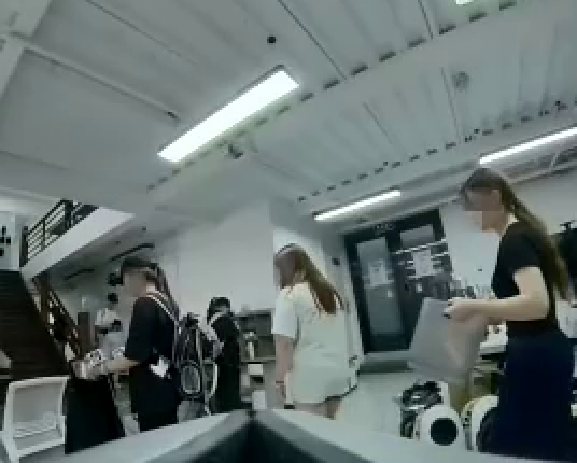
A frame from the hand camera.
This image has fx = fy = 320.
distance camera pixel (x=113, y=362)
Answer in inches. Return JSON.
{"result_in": 55.2}

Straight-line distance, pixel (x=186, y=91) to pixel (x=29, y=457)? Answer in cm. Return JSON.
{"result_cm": 283.0}

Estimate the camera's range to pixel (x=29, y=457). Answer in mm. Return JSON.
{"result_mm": 1372}

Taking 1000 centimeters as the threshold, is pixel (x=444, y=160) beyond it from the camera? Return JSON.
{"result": false}

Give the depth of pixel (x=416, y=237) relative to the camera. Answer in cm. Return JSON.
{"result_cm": 580.9}

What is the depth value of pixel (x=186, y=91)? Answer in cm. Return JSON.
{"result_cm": 237.2}

